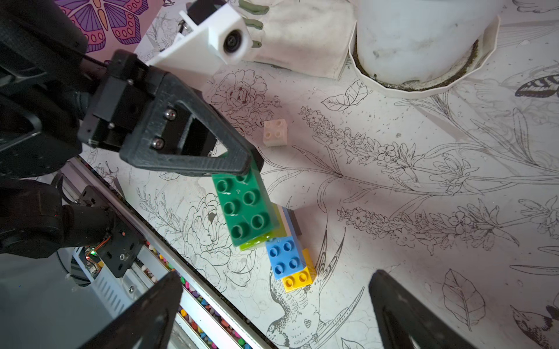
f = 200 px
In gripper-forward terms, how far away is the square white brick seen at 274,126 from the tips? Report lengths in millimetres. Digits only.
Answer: 224
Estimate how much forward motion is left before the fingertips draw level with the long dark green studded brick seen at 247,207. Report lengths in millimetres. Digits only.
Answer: 49
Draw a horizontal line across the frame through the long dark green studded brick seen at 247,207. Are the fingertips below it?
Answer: yes
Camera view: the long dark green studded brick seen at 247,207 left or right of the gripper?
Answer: left
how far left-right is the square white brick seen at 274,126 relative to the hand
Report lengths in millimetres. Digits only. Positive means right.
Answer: -2
